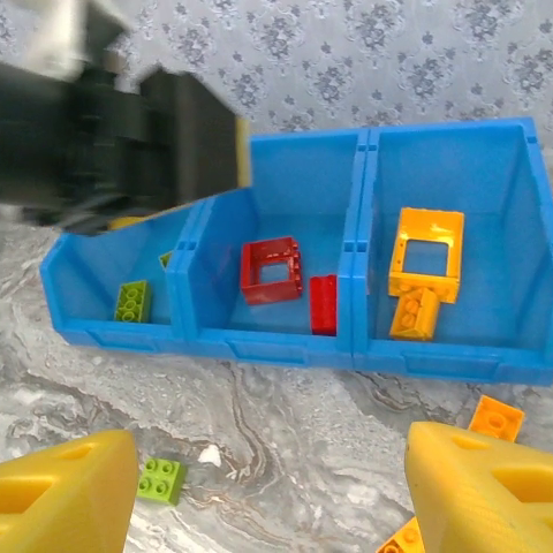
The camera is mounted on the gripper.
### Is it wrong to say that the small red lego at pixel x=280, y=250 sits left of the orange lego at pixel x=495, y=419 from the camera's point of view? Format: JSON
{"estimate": "no"}

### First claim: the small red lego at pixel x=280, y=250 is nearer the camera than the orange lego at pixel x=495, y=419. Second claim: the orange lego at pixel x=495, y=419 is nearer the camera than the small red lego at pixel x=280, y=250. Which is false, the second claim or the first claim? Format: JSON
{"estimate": "the first claim"}

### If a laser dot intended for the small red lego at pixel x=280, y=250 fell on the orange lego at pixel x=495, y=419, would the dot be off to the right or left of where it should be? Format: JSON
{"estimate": "right"}

